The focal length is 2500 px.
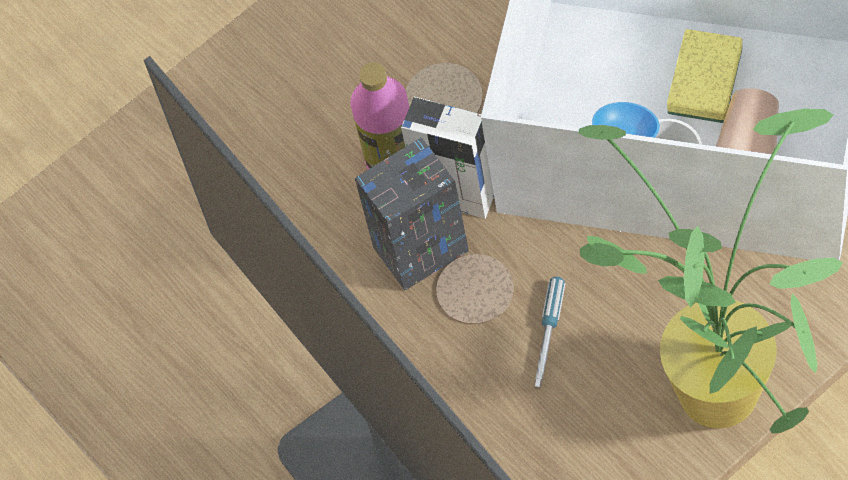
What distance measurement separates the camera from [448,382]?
2.831 metres

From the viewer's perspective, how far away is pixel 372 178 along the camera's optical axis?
2770 mm

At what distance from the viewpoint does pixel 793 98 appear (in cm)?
295.2

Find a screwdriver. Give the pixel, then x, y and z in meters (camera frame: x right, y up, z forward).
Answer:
[549,323], at (0.142, -0.095, 2.834)

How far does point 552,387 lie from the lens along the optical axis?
281.5 centimetres

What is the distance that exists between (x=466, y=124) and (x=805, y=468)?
88.2 centimetres

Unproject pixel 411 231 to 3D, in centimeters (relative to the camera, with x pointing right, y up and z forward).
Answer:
(-1.4, 0.9, 278.9)

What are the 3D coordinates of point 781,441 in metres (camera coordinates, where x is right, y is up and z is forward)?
(0.488, -0.275, 3.411)

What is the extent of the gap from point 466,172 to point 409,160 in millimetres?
89

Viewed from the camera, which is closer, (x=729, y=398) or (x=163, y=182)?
(x=729, y=398)

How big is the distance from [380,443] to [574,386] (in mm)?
238

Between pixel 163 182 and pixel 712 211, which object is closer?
pixel 712 211

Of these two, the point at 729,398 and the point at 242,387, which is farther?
the point at 242,387

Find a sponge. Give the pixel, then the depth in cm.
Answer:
(704, 75), 295.1 cm

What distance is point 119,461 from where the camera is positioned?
2.829 meters

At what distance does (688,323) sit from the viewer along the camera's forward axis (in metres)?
2.589

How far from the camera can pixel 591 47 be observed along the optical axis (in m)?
3.015

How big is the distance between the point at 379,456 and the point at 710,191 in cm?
47.1

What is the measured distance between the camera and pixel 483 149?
282.7 centimetres
